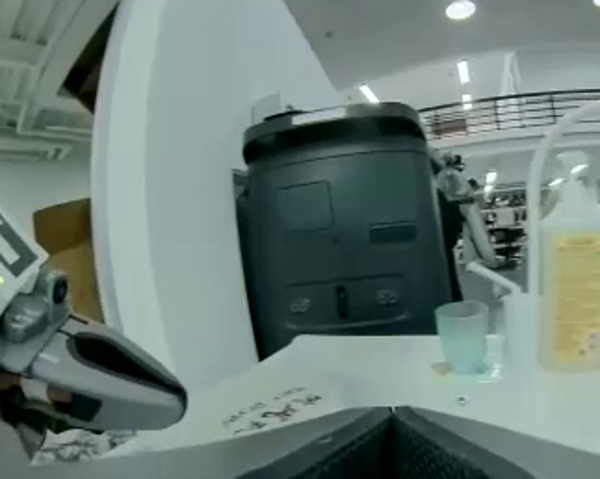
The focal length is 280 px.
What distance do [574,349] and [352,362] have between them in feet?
1.158

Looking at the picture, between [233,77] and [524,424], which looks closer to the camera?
[524,424]

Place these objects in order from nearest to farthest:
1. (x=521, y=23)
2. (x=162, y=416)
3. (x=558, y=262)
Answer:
(x=162, y=416) → (x=558, y=262) → (x=521, y=23)

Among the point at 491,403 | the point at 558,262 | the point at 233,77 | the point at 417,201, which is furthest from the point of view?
the point at 233,77

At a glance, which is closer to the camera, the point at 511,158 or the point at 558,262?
the point at 558,262

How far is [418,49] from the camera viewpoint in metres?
4.706

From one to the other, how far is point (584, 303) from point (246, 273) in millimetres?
816

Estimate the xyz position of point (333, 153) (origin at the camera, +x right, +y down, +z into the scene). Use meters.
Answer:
(0.078, -0.220, 0.710)

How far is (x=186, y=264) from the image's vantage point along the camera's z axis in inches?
25.02

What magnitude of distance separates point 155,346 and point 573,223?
77.5 centimetres

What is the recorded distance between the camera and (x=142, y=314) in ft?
1.999

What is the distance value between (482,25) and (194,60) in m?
5.762

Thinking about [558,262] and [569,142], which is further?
[569,142]

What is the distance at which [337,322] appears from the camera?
2.300 feet

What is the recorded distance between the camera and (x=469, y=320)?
322mm

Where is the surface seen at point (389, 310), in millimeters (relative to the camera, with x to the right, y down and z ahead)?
(215, 179, 658)

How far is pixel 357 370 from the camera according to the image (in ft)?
1.401

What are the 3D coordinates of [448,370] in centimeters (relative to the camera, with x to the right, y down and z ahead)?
(21.5, 20.0, 35.3)

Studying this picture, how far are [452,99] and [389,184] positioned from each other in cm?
591.1

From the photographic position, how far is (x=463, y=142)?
4909mm

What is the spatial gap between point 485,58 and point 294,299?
21.175ft

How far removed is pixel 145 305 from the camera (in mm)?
594

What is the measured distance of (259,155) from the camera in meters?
0.805
